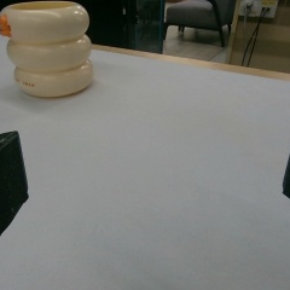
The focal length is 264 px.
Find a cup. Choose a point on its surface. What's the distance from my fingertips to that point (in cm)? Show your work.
Where the fingertips would meet: at (156, 159), depth ≈ 11.2 cm
Cup: at (49, 49), depth ≈ 29.4 cm
Forward = object depth − fingertip depth = 29.4 − 11.2 = 18.2 cm
Right of the fingertips ≈ -10.6 cm
Down from the fingertips ≈ -11.3 cm
Straight-line distance = √(forward² + right² + down²) = √(18.2² + (-10.6)² + (-11.3)²) = 23.9 cm
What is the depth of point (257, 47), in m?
1.386
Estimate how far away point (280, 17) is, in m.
1.281
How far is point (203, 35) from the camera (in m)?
3.703
